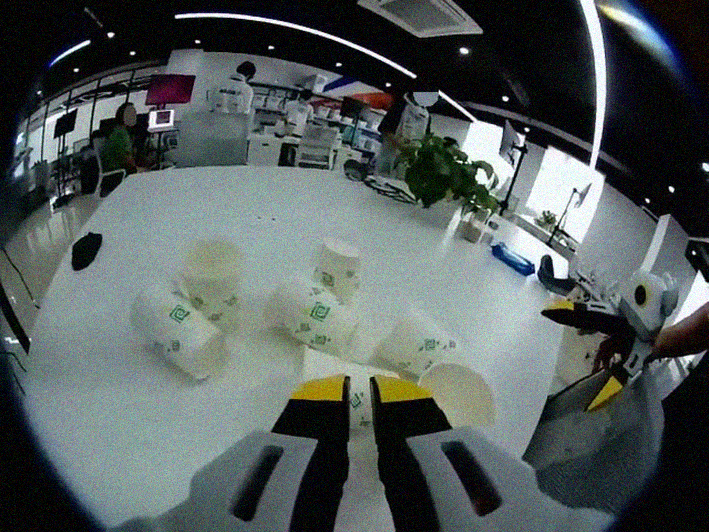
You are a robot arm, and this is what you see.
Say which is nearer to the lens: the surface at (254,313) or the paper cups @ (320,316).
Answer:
the paper cups @ (320,316)
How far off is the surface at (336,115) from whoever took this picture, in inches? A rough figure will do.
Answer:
189 inches
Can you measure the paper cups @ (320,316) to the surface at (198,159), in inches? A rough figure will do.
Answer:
58 inches
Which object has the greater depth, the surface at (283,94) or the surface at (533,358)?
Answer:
the surface at (283,94)
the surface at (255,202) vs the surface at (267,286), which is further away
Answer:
the surface at (255,202)
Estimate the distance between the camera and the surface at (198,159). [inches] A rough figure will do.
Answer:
42 inches
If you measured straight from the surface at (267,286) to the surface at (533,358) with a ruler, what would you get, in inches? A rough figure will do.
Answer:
18 inches
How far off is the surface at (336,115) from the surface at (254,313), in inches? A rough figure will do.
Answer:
230 inches
